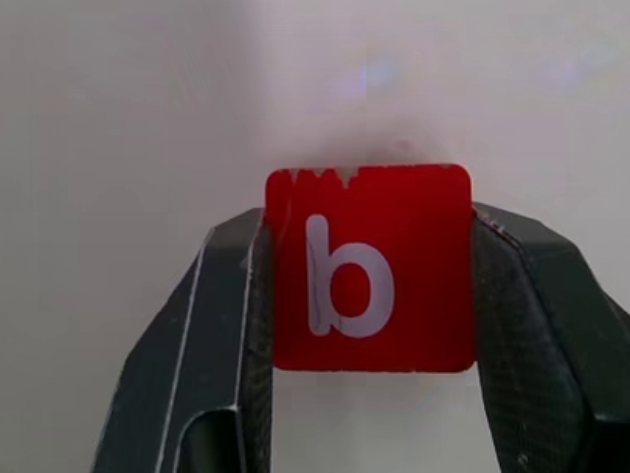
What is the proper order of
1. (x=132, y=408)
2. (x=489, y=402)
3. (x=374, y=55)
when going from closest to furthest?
(x=132, y=408), (x=489, y=402), (x=374, y=55)

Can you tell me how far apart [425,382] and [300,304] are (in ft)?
0.09

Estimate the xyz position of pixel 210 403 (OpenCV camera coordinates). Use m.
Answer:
(-0.010, 0.016, 0.061)

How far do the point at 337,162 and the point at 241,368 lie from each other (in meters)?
0.06

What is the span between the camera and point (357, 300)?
94 mm

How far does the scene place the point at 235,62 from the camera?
4.51 inches

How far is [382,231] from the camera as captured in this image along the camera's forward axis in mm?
95

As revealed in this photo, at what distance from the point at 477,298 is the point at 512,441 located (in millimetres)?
21

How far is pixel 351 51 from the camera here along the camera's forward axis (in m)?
0.11

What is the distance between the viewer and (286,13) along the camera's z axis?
0.377 ft

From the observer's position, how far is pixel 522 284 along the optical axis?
0.07 metres

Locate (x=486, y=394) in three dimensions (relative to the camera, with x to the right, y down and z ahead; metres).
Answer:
(0.025, 0.023, 0.094)

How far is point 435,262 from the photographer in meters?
0.09

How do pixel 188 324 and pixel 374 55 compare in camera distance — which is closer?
pixel 188 324

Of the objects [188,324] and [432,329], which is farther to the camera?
[432,329]

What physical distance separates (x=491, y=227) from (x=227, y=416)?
0.154 ft

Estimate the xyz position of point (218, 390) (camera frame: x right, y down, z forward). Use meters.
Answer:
(-0.010, 0.015, 0.062)

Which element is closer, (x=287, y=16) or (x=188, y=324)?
(x=188, y=324)

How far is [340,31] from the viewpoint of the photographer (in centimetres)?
11.5

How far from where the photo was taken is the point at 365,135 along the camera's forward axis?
0.11 meters

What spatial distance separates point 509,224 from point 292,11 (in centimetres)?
5.9

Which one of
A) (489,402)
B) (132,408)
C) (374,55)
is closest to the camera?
(132,408)

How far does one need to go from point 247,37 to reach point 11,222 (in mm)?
58
